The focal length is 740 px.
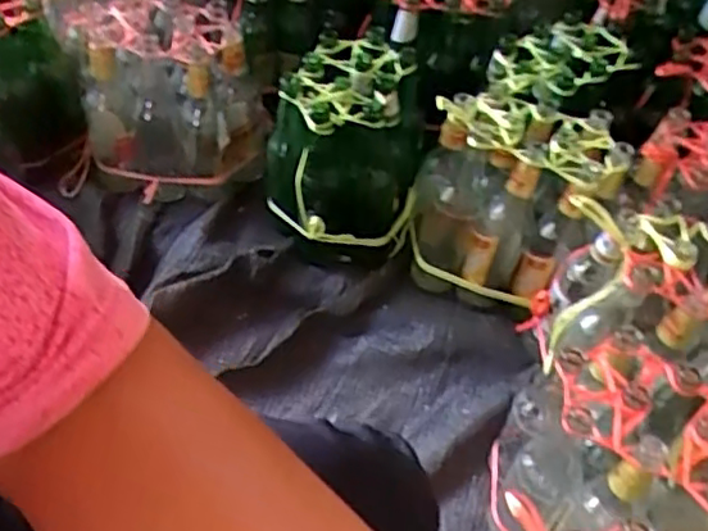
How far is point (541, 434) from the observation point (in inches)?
31.56

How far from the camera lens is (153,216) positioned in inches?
43.76

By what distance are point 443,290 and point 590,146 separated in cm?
27.9

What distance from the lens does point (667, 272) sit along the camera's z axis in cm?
82.4

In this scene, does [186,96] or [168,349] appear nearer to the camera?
[168,349]

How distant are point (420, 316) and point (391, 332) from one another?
59 millimetres

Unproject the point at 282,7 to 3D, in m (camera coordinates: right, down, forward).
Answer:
(-0.111, -0.402, 1.147)

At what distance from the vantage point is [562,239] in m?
0.940

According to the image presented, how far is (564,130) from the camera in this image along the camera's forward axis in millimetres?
963

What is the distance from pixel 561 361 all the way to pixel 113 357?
0.532 metres

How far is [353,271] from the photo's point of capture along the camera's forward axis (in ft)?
3.575

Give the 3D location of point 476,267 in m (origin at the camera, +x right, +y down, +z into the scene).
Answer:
(0.170, 0.003, 1.027)

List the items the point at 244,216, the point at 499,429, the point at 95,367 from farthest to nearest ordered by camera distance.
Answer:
the point at 244,216, the point at 499,429, the point at 95,367

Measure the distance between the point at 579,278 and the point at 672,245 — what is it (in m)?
0.113

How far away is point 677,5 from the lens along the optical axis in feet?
4.671

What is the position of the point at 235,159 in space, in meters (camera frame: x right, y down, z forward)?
(-0.204, -0.182, 1.268)

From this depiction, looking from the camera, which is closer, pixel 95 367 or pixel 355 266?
pixel 95 367

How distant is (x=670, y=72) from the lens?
1.115 metres

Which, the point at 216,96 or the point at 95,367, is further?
the point at 216,96

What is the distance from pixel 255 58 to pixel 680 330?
2.704 feet

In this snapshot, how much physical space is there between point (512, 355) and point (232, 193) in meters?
0.496

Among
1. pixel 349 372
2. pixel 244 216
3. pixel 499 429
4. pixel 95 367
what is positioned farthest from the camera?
pixel 244 216

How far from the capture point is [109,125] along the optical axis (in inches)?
43.37
